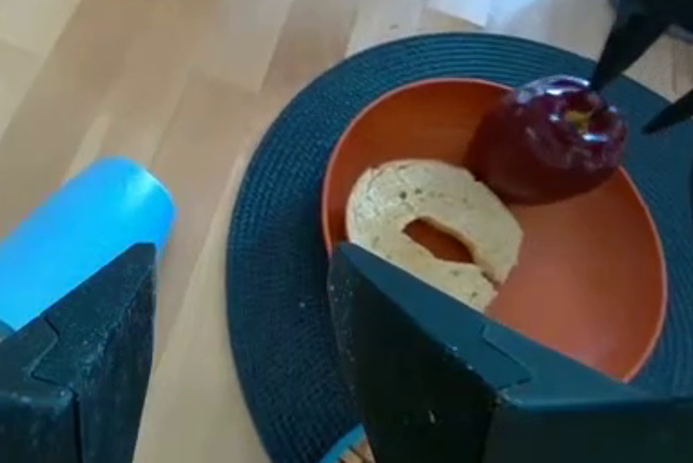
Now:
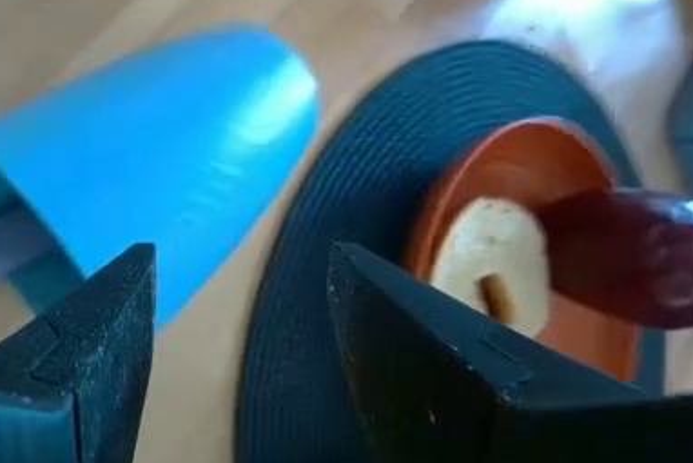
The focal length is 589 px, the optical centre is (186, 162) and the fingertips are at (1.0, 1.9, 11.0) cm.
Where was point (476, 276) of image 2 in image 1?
[399, 229]
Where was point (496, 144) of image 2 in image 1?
[360, 125]
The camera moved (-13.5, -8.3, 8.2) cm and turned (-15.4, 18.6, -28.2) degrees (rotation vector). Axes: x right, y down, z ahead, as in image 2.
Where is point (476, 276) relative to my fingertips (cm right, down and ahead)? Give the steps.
Match in image 1: (399, 229)
Lens distortion: small
Without the rotation = (399, 229) rotated by (15.4, -18.6, 28.2) degrees = (189, 118)
Parallax in x = 189 - 476 = -287 px
Pixels from centre = 189 - 186 = 3 px
Depth = (focal length · move right - pixels from centre · move ahead) / parallax = (589 · (-13.5) - 3 · 8.2) / (-287) = (-7951.5 - 24.6) / (-287) = -7976.1 / (-287) = 27.8 cm
Right of the camera ≈ 13.8 cm
Down from the camera ≈ 5.5 cm
Offset = (right, down, depth) - fingertips = (13.8, 5.5, 27.8) - (1.0, 1.9, 11.0) = (12.8, 3.6, 16.8) cm
If I closed now, would that point be between the fingertips? no
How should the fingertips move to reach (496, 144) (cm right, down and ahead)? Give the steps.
Match in image 1: (360, 125)
Lens distortion: small
Without the rotation = (360, 125) rotated by (15.4, -18.6, 28.2) degrees = (209, 12)
Parallax in x = 209 - 496 = -287 px
Pixels from centre = 209 - 186 = 23 px
Depth = (focal length · move right - pixels from centre · move ahead) / parallax = (589 · (-13.5) - 23 · 8.2) / (-287) = (-7951.5 - 188.6) / (-287) = -8140.1 / (-287) = 28.4 cm
Right of the camera = (x - centre x) · depth / focal length = (496 - 186) · 28.4 / 589 = 14.9 cm
Down from the camera = (y - centre y) · depth / focal length = (144 - 162) · 28.4 / 589 = -0.9 cm
Offset = (right, down, depth) - fingertips = (14.9, -0.9, 28.4) - (1.0, 1.9, 11.0) = (13.9, -2.8, 17.4) cm
If I closed now, would that point be between the fingertips? no
